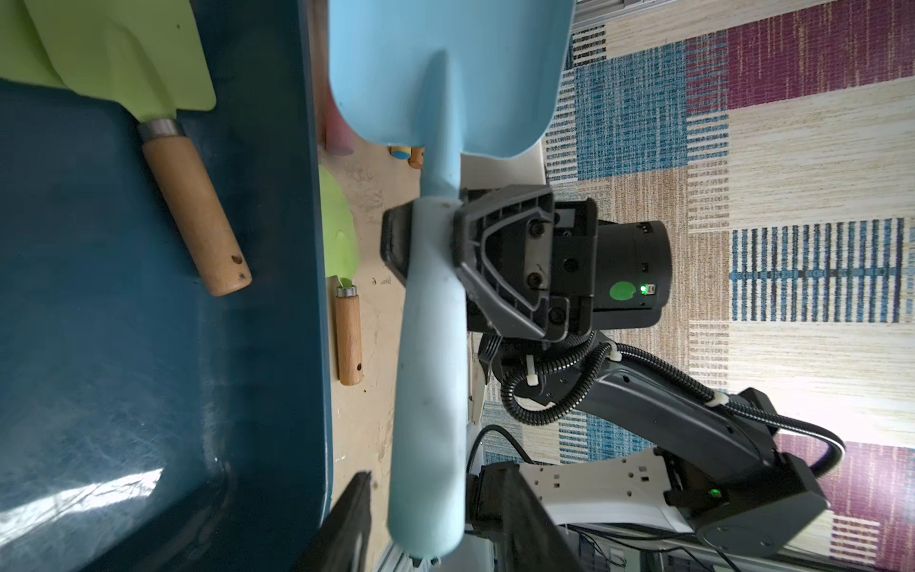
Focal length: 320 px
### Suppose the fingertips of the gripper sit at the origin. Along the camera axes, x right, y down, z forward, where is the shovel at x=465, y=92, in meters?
(0.007, -0.106, 0.007)

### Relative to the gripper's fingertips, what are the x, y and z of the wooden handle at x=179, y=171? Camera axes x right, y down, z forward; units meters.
(-0.136, -0.101, 0.069)

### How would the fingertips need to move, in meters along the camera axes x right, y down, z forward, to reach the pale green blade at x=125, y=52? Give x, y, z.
(-0.153, -0.152, 0.058)

